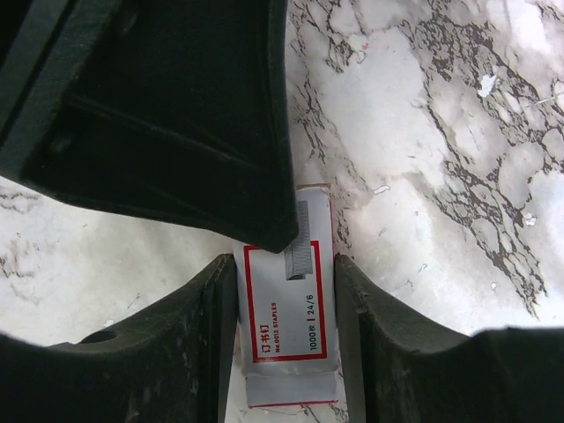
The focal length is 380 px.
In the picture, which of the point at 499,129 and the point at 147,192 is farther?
the point at 499,129

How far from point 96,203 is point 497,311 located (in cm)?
14.7

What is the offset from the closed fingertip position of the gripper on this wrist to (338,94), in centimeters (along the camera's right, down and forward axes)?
(2.1, -6.6, 0.0)

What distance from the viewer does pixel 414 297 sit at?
0.493 ft

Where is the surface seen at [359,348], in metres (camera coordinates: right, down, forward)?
(0.017, 0.031, 0.084)

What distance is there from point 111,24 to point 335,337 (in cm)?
11.5

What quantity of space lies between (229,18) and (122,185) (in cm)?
4.5

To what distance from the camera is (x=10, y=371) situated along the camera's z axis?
3.8 cm

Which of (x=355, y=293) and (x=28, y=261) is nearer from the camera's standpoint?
(x=355, y=293)

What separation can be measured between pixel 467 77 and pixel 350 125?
0.162 feet

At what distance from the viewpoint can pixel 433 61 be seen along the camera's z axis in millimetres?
146

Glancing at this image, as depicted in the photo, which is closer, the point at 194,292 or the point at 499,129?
the point at 194,292

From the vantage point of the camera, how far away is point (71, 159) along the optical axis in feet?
0.28

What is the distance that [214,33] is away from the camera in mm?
79

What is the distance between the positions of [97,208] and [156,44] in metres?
0.04

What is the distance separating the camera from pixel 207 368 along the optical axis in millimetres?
98

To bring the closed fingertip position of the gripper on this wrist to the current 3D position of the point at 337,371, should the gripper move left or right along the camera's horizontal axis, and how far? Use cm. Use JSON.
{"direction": "right", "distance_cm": 1.9}

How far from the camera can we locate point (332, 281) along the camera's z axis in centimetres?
13.5

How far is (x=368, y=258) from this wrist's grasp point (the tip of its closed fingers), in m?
0.03

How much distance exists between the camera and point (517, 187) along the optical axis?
5.73 inches

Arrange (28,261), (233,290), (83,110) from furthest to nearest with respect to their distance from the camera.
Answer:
(28,261), (233,290), (83,110)

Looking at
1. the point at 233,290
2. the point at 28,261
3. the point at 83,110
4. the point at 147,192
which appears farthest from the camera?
the point at 28,261

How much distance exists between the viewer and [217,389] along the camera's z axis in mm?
108

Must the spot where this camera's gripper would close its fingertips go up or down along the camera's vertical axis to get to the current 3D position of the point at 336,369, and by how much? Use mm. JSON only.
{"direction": "down", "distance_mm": 38}

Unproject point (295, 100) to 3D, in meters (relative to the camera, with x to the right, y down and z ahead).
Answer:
(0.005, -0.043, 0.151)

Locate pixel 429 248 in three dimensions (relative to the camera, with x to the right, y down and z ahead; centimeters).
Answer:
(5.9, 1.5, 14.9)

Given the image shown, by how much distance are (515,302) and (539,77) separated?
0.09m
